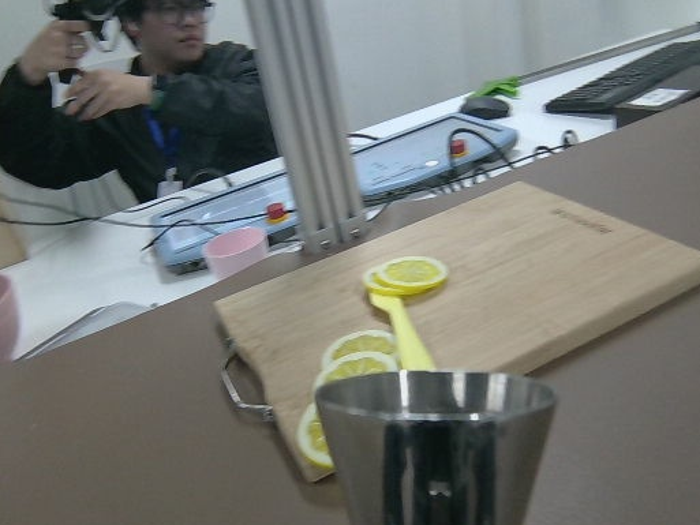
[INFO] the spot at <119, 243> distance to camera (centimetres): 108.6
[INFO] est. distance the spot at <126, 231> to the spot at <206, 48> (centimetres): 40.4
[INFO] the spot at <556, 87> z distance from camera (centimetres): 120.7
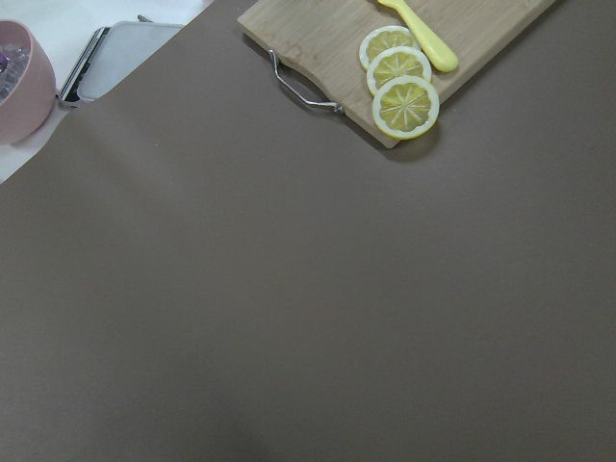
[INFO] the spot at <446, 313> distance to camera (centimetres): 34.6
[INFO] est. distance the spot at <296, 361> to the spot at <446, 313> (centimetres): 12.4
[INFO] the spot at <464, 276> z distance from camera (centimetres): 35.2
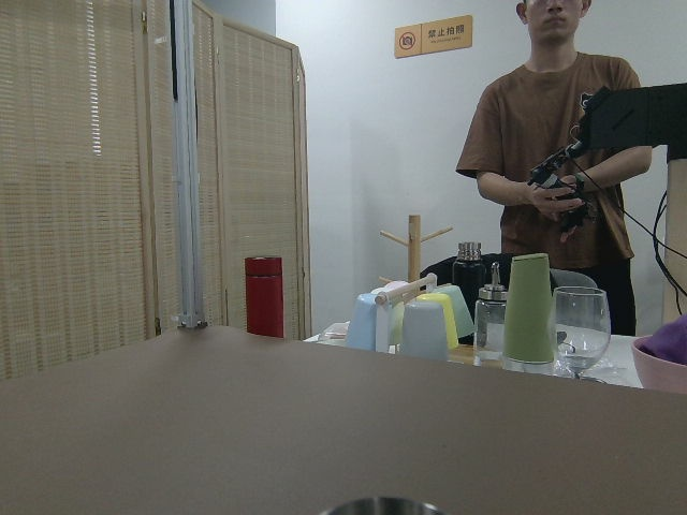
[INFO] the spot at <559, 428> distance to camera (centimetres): 46.0
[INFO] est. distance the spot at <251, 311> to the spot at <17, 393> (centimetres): 36.1
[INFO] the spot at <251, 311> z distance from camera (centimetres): 85.1
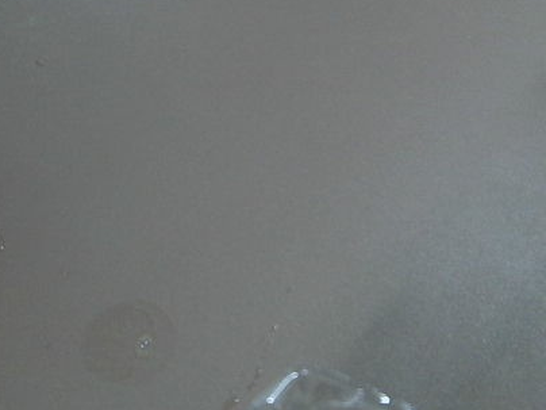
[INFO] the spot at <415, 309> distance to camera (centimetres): 28.4
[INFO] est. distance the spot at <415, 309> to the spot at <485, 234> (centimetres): 5.5
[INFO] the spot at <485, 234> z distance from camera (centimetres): 30.6
